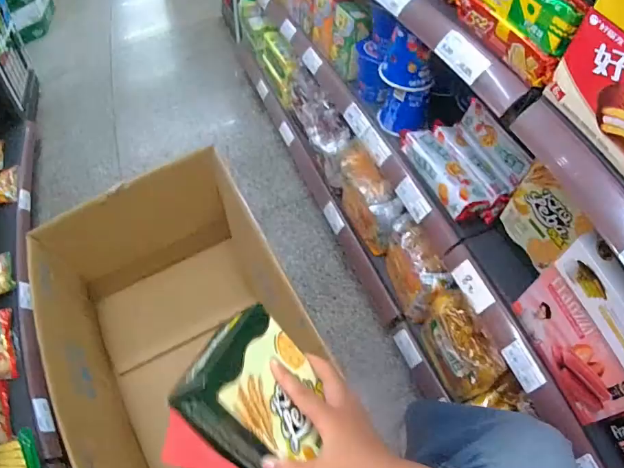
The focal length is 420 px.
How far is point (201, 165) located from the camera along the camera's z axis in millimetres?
839

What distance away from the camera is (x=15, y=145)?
1.125 meters

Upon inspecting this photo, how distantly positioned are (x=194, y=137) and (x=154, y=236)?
1.682 feet

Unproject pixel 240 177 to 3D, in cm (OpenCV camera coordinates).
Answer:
(-21.7, -17.1, 126.2)

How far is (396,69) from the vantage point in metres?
0.665

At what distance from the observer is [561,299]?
461 mm

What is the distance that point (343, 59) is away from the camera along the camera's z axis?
835mm

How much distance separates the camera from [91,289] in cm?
92.1

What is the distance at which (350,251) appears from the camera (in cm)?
107.5

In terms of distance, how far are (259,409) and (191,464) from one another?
0.291 ft

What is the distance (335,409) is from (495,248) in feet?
1.277

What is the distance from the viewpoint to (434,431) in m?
0.650

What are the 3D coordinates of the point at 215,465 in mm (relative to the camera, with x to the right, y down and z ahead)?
(-93, 204, 332)

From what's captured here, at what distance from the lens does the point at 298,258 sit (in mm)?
1086

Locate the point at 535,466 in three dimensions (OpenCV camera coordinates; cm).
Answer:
(21.9, 23.5, 33.5)
